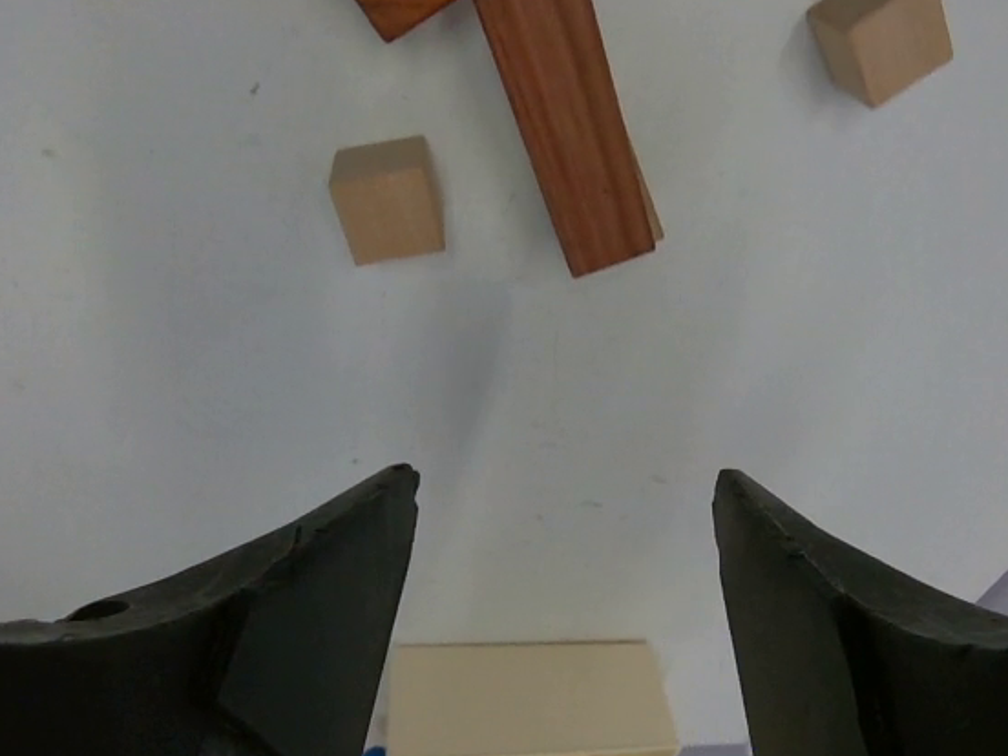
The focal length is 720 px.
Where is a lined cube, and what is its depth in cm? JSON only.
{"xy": [879, 30], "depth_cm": 21.8}
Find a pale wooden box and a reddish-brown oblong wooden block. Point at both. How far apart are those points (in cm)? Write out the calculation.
Pale wooden box: pixel (546, 738), depth ≈ 39.8 cm
Reddish-brown oblong wooden block: pixel (539, 17), depth ≈ 18.7 cm
Difference in the image plane ≈ 29.2 cm
Depth difference = 39.8 - 18.7 = 21.1 cm
Total distance = √(difference in the image plane² + depth difference²) = √(29.2² + 21.1²) = 36.0 cm
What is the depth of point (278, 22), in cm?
21.5
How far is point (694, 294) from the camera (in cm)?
30.5
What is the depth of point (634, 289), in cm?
29.8
